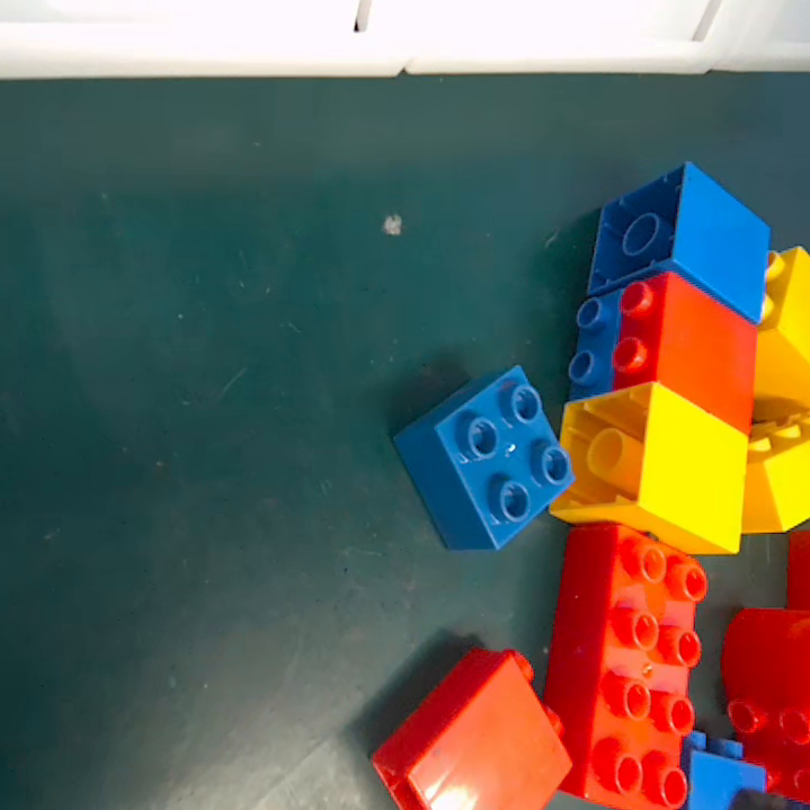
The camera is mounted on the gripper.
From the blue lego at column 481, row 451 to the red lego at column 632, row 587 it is 6.0 centimetres.
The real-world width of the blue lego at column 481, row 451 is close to 3.6 centimetres.
